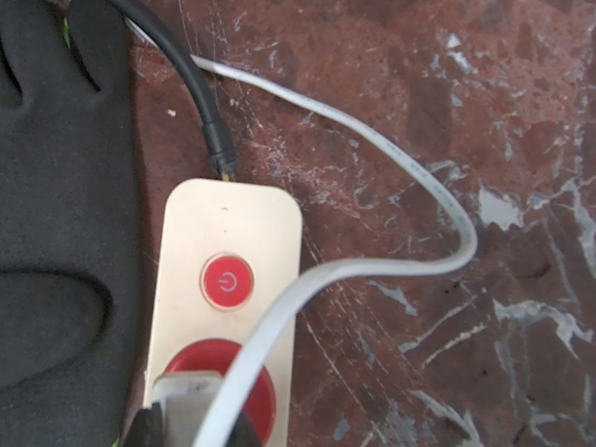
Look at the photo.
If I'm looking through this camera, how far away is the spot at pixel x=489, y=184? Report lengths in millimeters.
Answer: Approx. 195 mm.
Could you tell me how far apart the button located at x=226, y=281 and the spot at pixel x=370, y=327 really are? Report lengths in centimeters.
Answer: Approx. 7.2 cm.
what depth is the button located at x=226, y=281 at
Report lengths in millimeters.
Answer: Approx. 128 mm.
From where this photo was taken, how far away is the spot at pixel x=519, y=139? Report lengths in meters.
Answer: Approx. 0.201 m.
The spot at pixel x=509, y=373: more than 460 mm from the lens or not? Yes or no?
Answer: No.
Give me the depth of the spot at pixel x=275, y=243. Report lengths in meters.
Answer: Approx. 0.134 m.
